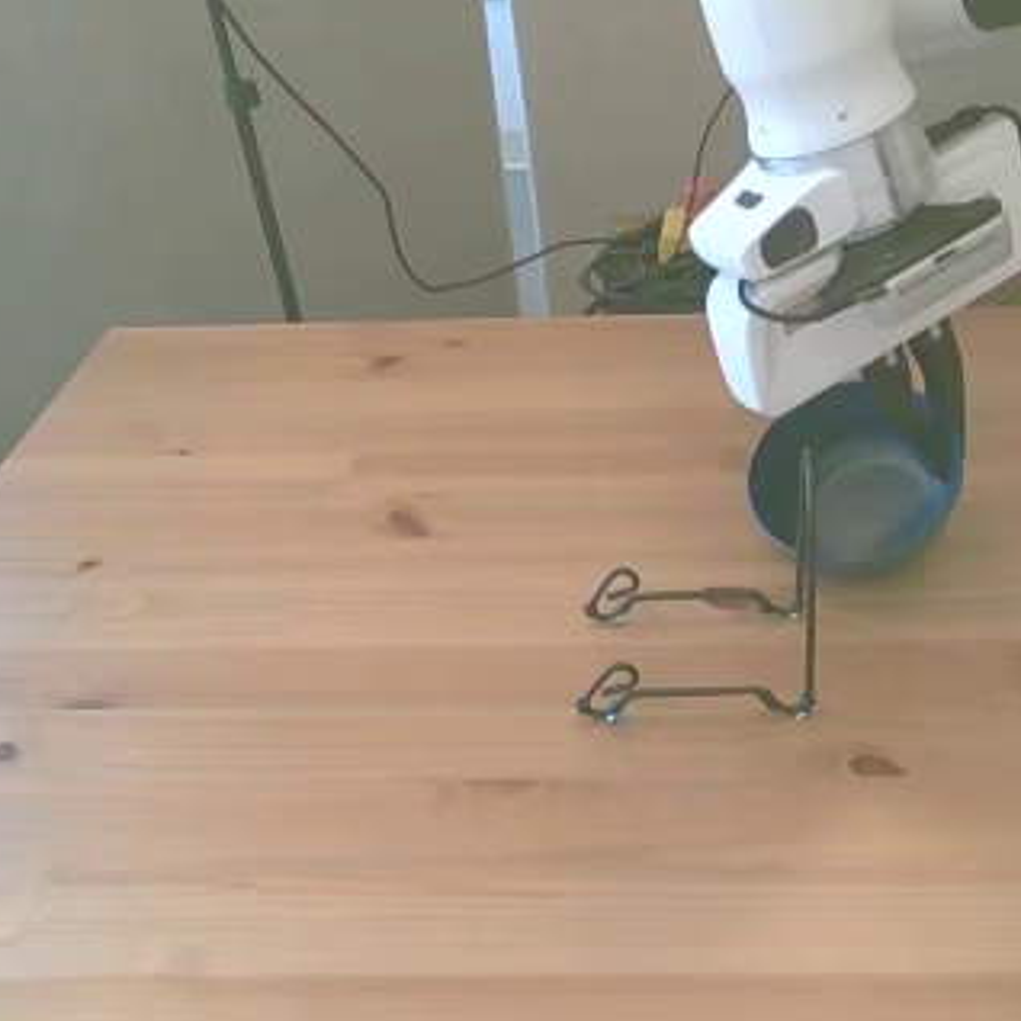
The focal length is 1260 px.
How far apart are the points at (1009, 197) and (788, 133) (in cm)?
14.5
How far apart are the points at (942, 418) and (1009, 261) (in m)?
0.095
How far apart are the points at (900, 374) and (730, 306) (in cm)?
11.7
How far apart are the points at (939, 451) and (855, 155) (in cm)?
19.7
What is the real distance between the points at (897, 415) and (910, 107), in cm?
18.1
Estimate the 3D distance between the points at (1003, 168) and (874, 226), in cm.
9.8
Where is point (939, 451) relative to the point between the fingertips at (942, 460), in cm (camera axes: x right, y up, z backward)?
-0.6, 0.6, 1.7
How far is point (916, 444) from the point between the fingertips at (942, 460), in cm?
2.6
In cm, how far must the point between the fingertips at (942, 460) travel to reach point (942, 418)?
3.4
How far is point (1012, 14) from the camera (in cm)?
62.5
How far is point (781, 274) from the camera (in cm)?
62.6
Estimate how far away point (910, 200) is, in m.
0.624
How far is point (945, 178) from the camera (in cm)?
65.9
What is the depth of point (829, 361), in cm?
66.3
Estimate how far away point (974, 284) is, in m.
0.686
